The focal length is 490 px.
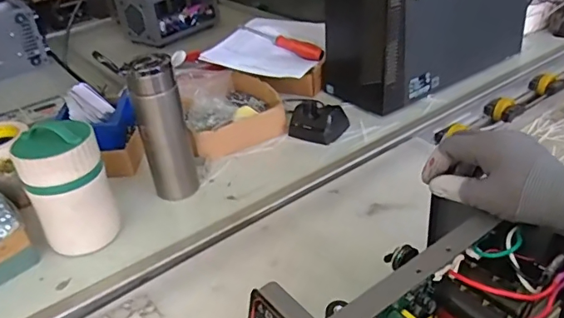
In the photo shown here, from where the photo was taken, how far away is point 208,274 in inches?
23.55

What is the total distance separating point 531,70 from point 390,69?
395 mm

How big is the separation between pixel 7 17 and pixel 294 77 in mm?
796

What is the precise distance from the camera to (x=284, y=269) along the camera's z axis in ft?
1.930

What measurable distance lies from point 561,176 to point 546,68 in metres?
0.779

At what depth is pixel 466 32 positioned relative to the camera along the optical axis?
1148 millimetres

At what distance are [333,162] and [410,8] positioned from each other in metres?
0.512

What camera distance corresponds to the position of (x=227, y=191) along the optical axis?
2.420ft

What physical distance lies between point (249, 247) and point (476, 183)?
0.316m

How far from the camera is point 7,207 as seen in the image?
62.4 centimetres

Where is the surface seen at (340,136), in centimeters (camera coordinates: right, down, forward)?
(9.9, -3.9, 83.1)

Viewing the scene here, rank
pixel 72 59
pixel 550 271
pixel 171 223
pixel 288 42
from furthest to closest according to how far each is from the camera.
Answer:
1. pixel 72 59
2. pixel 288 42
3. pixel 171 223
4. pixel 550 271

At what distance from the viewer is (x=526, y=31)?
3.855 feet

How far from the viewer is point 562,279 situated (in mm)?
375

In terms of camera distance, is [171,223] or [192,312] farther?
[171,223]

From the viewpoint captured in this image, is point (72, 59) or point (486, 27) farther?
point (72, 59)

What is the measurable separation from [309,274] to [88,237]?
0.286 metres

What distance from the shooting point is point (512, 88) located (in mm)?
999

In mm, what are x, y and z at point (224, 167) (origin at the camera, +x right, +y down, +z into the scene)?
(-92, 14, 778)

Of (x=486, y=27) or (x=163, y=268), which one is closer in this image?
(x=163, y=268)

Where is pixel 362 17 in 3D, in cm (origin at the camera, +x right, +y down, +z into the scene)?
(14.2, -25.0, 86.4)

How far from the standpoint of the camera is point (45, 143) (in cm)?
56.9

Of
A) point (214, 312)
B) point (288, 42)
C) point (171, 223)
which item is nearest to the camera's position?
point (214, 312)
